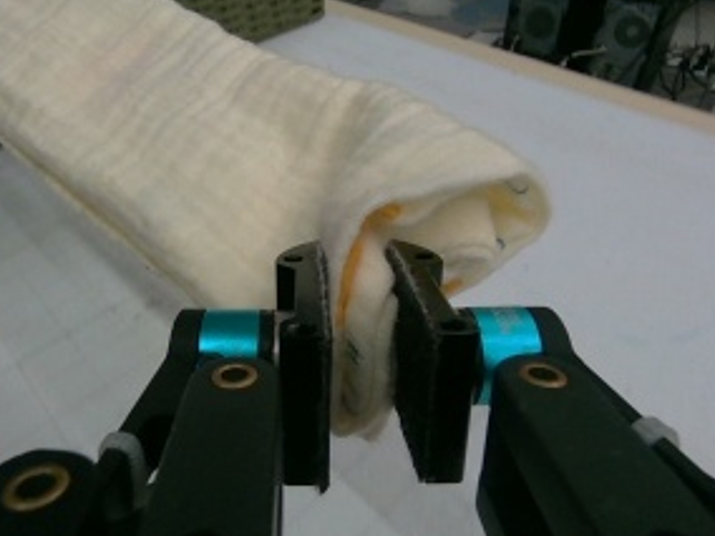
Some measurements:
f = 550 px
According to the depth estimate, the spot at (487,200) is 0.12 m from the camera.
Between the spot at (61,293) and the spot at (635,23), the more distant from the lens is the spot at (635,23).
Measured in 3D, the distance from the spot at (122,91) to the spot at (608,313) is 0.22 m.
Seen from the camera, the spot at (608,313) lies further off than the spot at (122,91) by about 0.11 m.
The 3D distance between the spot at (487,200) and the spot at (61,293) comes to 0.23 m.
